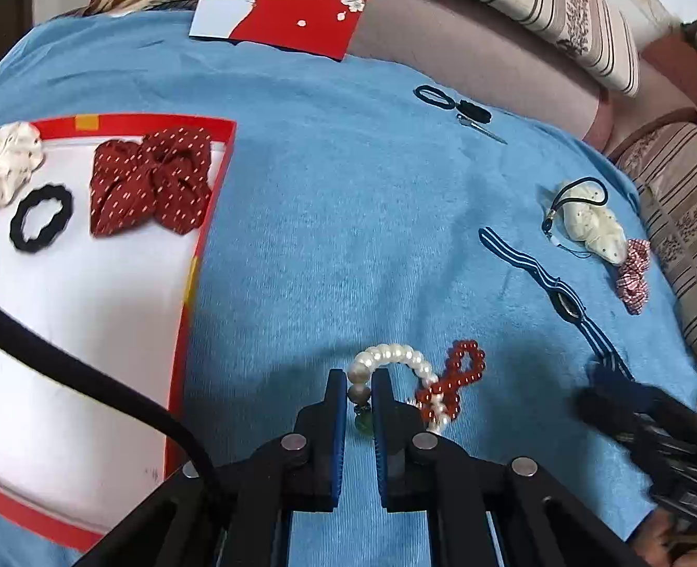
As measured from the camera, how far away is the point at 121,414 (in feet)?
0.381

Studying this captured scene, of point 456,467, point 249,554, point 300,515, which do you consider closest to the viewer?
point 249,554

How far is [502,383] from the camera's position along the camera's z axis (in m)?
0.193

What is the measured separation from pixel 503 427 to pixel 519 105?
59.5 cm

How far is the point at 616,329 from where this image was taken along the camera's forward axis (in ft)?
0.873

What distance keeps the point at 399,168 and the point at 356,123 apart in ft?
0.231

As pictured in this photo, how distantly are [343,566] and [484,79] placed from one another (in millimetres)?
675

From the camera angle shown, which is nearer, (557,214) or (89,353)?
(89,353)

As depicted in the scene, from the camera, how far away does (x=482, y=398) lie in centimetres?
18.3

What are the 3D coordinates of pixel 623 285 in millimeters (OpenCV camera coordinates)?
(334, -1, 283)

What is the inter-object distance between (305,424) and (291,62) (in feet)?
1.335

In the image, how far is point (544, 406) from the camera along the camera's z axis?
19.2 centimetres

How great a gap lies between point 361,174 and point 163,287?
0.567 ft

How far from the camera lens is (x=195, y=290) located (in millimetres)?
158

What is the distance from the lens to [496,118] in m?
0.434

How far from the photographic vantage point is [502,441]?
0.171 meters

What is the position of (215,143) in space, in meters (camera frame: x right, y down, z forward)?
(-0.100, -0.106, 0.210)

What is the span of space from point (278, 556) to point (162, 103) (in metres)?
0.338

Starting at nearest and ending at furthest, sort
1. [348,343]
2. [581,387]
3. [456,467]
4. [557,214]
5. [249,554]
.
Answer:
[249,554] → [456,467] → [348,343] → [581,387] → [557,214]

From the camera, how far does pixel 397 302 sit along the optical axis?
7.83 inches

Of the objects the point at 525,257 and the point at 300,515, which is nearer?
the point at 300,515

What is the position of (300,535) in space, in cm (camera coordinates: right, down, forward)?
(-2.4, 11.9, 11.6)

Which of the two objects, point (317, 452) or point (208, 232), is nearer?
point (317, 452)
